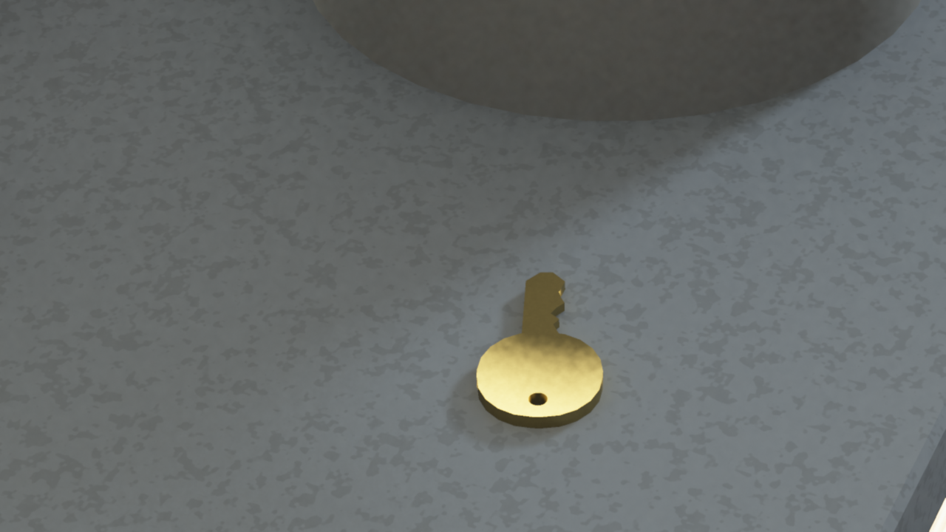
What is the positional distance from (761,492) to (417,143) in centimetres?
13.7

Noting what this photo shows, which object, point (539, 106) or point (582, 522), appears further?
point (539, 106)

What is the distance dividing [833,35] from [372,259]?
4.95 inches

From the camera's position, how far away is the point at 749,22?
23.00 inches

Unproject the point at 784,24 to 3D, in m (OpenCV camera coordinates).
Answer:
(0.072, -0.056, 0.589)

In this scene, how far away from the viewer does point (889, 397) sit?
521 mm

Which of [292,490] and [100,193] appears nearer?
[292,490]

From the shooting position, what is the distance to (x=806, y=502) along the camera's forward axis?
1.637ft

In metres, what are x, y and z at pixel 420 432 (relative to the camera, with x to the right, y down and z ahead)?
(-0.011, 0.034, 0.518)

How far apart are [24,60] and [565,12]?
0.14 meters

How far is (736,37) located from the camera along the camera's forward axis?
586 mm

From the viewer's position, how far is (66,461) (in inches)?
20.31

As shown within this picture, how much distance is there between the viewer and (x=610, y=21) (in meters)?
0.58

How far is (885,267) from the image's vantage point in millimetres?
553

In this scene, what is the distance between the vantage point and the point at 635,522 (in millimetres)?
497

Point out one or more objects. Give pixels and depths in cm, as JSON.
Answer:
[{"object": "key", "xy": [540, 366], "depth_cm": 52.8}]

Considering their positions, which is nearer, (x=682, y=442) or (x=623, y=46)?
(x=682, y=442)
